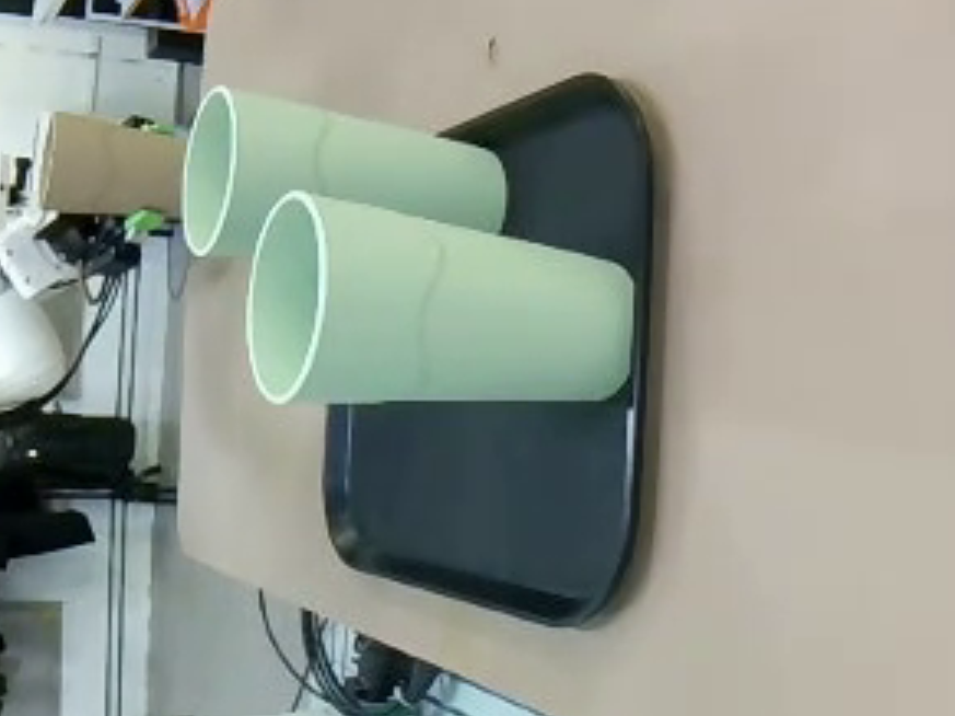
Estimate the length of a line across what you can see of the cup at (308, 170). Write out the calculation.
Physical size ≈ 17.1 cm
Edge pixels: (185, 170), (503, 170)
Apparent size = 503 − 185 = 318 px
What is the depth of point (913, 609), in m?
0.378
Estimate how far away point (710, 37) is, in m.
0.470
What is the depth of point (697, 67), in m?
0.480
